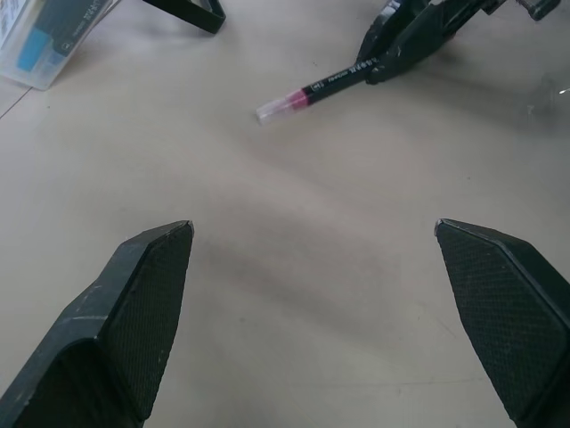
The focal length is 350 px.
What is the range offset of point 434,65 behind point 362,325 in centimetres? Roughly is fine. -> 6 cm
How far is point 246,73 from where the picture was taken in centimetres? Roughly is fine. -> 23 cm
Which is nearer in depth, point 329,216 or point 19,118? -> point 329,216
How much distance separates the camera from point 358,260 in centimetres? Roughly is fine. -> 17 cm
